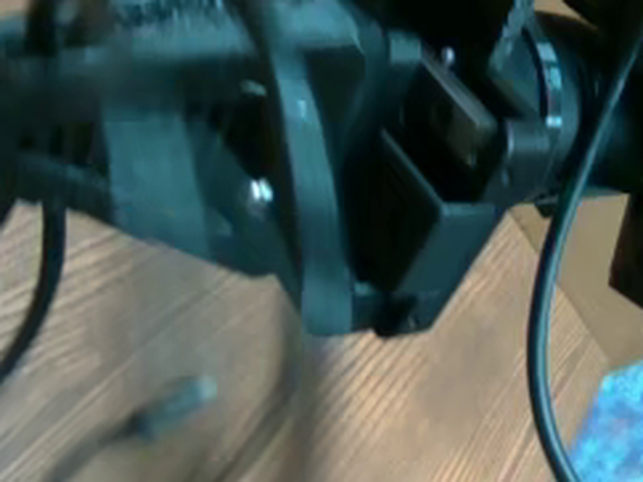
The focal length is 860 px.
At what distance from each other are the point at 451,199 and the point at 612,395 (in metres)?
0.958

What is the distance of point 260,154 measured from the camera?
0.596 feet

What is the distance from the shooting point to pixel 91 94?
16.2 centimetres

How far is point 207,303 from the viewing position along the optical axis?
2.194 feet

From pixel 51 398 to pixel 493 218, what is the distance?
0.438 metres

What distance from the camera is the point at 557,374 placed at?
0.928 metres

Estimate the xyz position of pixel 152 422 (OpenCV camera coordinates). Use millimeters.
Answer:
(-109, 120, 595)

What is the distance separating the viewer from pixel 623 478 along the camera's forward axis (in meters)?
1.096

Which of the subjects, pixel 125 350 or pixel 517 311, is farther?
pixel 517 311

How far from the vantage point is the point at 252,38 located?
0.167 metres

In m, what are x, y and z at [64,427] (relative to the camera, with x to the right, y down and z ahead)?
(-0.153, 0.115, 0.558)

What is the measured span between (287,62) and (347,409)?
1.874 ft

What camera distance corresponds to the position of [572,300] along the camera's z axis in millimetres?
1008

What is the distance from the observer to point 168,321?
2.098ft

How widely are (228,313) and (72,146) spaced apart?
0.513 m

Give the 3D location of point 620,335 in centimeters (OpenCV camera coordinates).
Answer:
(36.2, 11.4, 99.9)

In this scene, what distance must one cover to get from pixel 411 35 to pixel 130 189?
64 mm

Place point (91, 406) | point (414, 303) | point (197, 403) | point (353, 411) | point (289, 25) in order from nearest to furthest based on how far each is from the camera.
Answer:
1. point (289, 25)
2. point (414, 303)
3. point (91, 406)
4. point (197, 403)
5. point (353, 411)

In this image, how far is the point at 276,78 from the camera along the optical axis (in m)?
0.165

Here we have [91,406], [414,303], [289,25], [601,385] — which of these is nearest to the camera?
[289,25]

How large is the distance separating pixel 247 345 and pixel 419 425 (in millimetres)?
182

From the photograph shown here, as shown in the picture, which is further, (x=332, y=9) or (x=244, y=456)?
(x=244, y=456)
